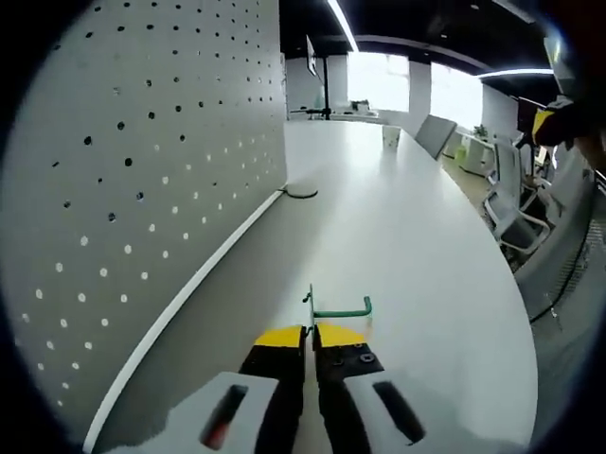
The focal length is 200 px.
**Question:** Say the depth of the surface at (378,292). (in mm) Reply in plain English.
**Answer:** Looks like 158mm.

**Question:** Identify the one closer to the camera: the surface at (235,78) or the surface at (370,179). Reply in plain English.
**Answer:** The surface at (235,78) is closest.

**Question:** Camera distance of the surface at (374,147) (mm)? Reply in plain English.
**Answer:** The depth is 623mm.

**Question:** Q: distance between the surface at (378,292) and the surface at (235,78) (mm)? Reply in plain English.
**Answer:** About 249mm apart.

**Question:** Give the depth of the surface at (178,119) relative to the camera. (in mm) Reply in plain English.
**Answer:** I'd estimate 113mm.

